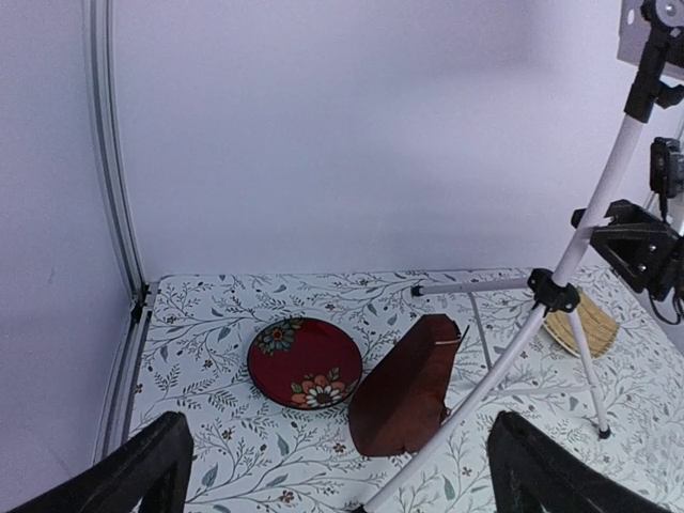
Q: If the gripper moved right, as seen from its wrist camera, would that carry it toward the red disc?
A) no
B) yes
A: A
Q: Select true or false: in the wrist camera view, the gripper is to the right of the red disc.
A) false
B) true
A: B
